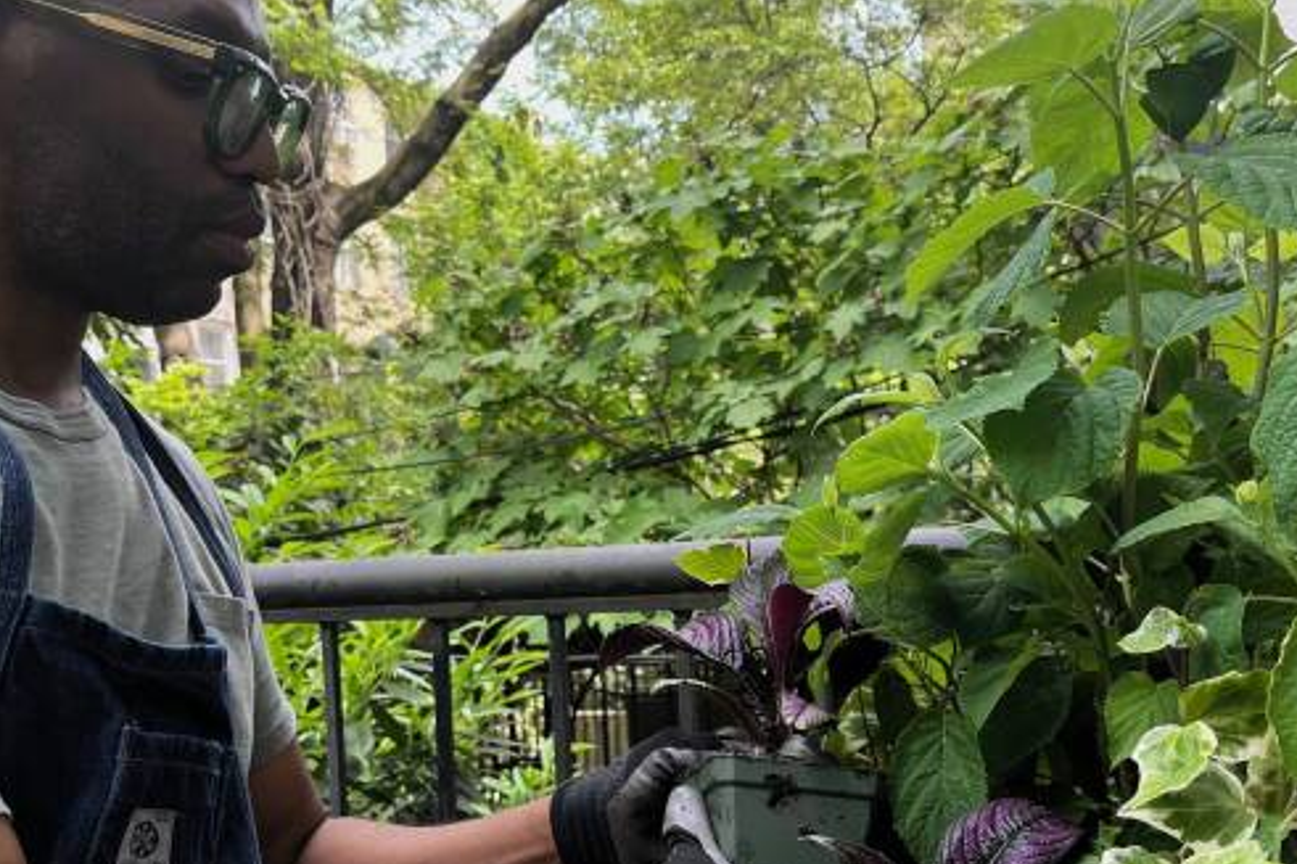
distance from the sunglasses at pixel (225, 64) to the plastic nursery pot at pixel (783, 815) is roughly 38 cm
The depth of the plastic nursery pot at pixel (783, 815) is 93 cm.
